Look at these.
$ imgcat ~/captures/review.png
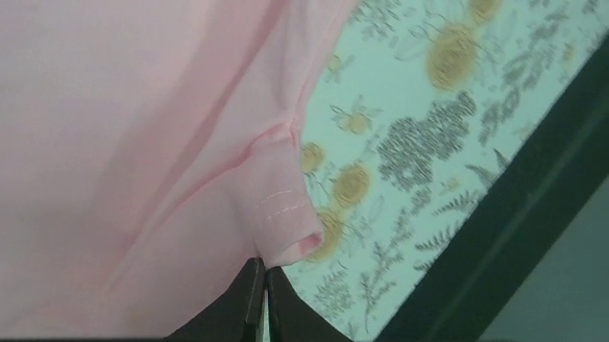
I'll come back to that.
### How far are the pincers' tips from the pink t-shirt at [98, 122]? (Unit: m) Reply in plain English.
Roughly 0.120 m.

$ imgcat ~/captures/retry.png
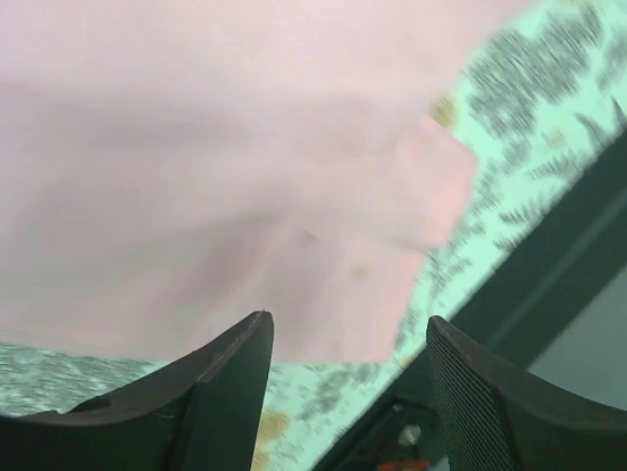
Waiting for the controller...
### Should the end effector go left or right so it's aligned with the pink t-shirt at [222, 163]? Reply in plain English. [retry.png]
Left, as far as I can tell.

